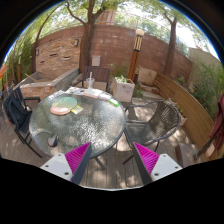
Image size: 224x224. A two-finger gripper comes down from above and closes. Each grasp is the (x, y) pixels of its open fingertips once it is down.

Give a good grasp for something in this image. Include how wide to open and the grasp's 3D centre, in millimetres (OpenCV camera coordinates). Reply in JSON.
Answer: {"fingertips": [[47, 143], [57, 147]], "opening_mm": 70, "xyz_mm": [-316, 176, 354]}

